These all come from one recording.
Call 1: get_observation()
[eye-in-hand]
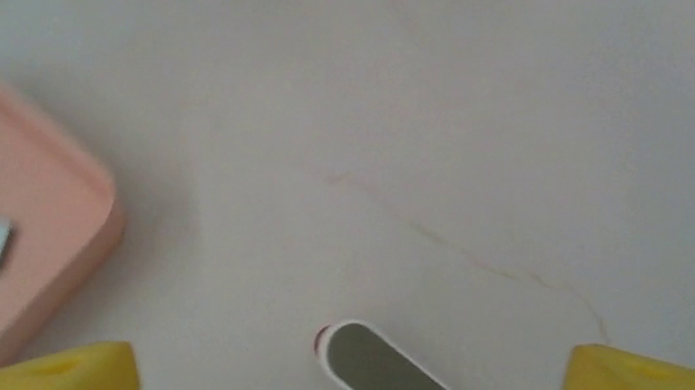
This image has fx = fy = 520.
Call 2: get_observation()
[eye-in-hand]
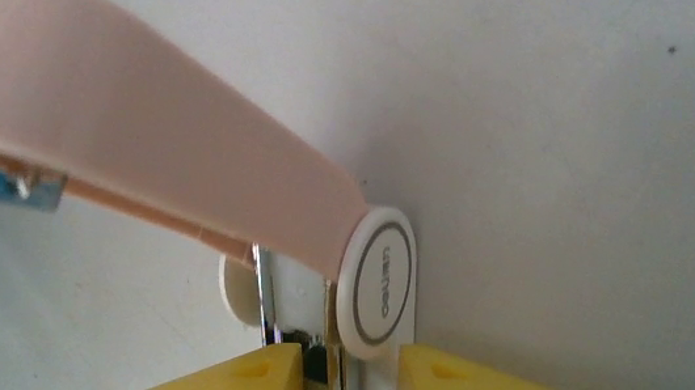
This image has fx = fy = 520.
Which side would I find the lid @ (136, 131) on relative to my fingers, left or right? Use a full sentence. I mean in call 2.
To reach the lid @ (136, 131), the hand has to go left.

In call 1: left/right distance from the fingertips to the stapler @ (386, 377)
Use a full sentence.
To be in line with the stapler @ (386, 377), the fingertips should slide 1.5 centimeters to the right.

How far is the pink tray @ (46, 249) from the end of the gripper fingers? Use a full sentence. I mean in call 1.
Distance from the claw tips to the pink tray @ (46, 249) is estimated at 20.2 centimeters.

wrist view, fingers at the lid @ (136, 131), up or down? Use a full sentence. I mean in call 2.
In the camera picture, the vertical way to aim at the lid @ (136, 131) is up.

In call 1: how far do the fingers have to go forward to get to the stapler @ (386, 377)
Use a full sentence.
The remaining forward travel before the fingers are even with the stapler @ (386, 377) is 8.3 centimeters.

